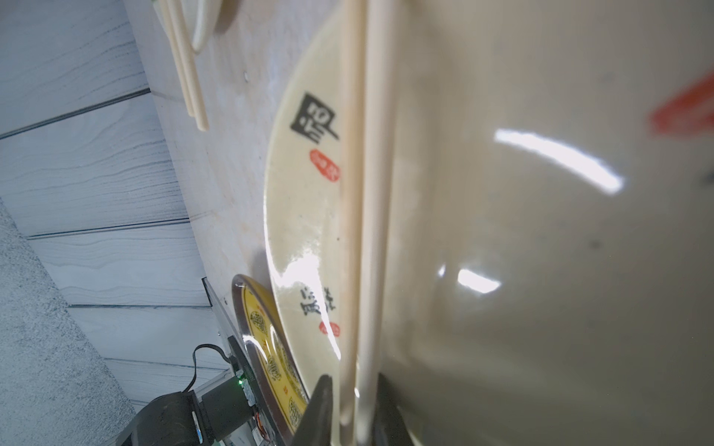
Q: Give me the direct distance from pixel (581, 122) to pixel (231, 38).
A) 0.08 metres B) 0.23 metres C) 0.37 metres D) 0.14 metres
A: D
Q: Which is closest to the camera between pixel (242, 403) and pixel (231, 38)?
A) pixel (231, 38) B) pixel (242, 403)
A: A
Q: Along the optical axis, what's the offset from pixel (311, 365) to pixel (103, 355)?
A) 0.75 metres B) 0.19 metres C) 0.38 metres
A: C
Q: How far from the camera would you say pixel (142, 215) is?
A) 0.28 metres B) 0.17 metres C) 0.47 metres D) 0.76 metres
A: C
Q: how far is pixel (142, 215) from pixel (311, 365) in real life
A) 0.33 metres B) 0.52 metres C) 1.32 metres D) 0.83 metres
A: B
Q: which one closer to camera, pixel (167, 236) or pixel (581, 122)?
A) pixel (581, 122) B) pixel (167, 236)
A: A
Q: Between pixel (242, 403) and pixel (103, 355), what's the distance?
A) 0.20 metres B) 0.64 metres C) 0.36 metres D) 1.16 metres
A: C
